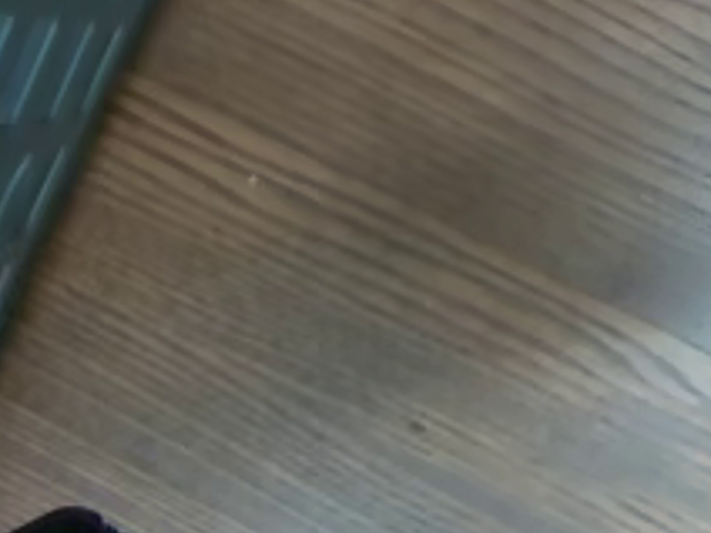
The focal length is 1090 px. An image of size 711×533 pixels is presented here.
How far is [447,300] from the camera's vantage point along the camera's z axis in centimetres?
35.0

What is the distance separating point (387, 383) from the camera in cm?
35.8

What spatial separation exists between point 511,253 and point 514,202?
0.016 metres

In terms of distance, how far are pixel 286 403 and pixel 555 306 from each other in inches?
3.58

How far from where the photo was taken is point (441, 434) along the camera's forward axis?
1.170 ft

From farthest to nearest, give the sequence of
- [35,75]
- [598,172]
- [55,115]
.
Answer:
[598,172], [55,115], [35,75]

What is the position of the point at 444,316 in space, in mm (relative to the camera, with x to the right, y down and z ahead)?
(29, 16, 351)

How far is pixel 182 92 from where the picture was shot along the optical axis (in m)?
0.361

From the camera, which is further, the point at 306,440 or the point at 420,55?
the point at 306,440

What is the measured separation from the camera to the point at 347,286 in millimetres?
357

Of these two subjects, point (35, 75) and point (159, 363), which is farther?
point (159, 363)

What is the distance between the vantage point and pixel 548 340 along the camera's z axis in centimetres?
34.4

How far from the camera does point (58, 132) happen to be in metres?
0.315

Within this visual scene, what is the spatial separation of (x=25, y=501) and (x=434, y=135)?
0.177 m

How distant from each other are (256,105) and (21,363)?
112mm

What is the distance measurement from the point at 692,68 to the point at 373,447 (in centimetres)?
15.7

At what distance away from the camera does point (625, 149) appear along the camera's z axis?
0.331 m

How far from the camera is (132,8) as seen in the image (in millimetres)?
317

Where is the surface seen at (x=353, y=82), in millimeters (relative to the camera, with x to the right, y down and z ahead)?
(1, -58, 348)

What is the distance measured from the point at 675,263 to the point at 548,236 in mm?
41

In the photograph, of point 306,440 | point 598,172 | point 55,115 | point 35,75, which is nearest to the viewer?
point 35,75

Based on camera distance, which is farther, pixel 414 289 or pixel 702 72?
pixel 414 289

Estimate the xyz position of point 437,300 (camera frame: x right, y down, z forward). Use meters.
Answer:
(0.027, 0.010, 0.351)
